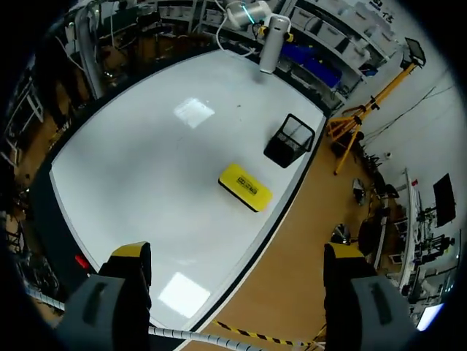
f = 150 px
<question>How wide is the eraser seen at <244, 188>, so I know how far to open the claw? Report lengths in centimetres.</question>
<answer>5</answer>
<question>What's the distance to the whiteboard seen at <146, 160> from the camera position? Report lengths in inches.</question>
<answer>12</answer>
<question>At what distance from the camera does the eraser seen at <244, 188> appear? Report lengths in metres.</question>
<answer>0.31</answer>
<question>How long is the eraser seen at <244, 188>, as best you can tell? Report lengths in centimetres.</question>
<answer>11</answer>
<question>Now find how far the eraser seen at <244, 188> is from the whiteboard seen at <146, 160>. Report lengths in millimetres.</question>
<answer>224</answer>
